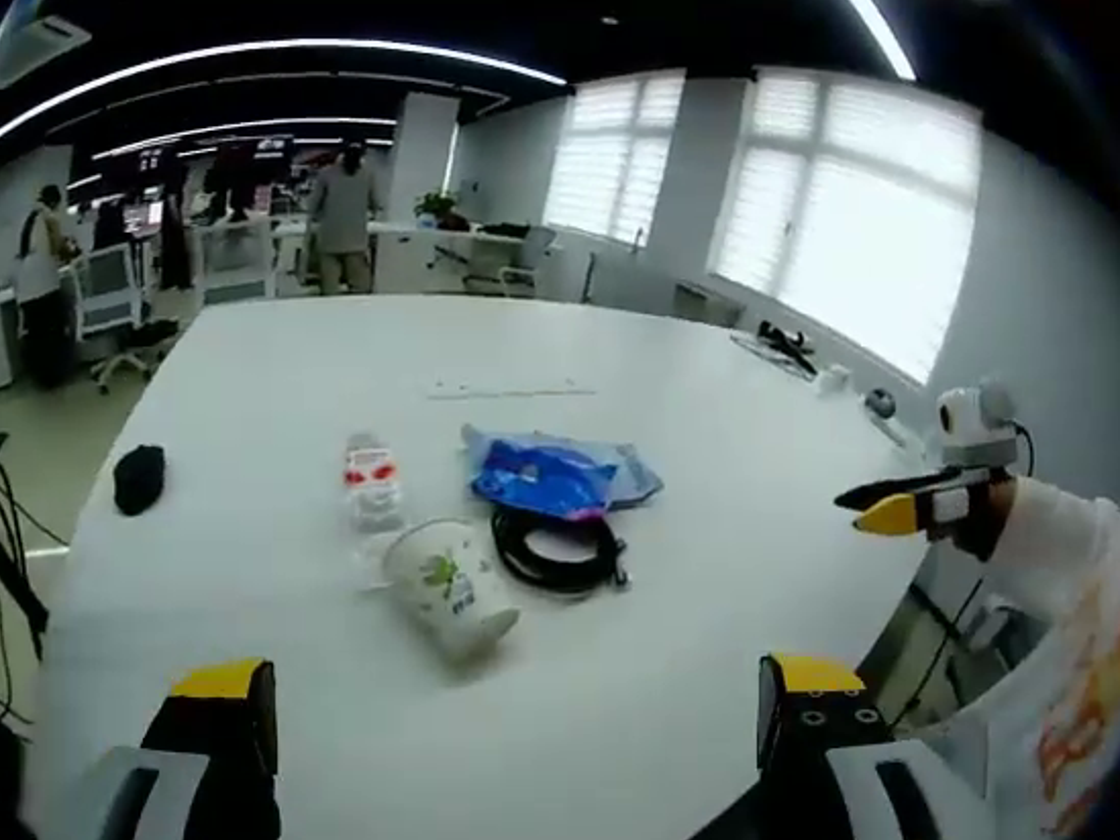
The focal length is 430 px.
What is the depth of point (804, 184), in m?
1.778
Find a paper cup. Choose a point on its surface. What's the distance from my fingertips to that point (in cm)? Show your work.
Where the fingertips would meet: at (507, 640), depth ≈ 12.4 cm
Paper cup: at (441, 569), depth ≈ 27.4 cm
Ahead = object depth - fingertip depth = 27.4 - 12.4 = 15.0 cm
Right of the fingertips ≈ -4.6 cm
Down from the fingertips ≈ 1.2 cm
Total distance = √(ahead² + right² + down²) = √(15.0² + (-4.6)² + 1.2²) = 15.7 cm
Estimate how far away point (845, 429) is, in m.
0.931
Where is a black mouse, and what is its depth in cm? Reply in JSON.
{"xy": [145, 467], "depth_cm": 32.6}
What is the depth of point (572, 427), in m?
0.589
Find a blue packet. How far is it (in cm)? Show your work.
Position in the image: (553, 482)
Edge pixels: (483, 463), (609, 495)
Span in the image = √((609 - 483)² + (495 - 463)²) = 130 px
Real span ≈ 12.6 cm
Distance from the camera = focal length × real span / span in the image = 430 × 12.6 / 130 = 41.7 cm
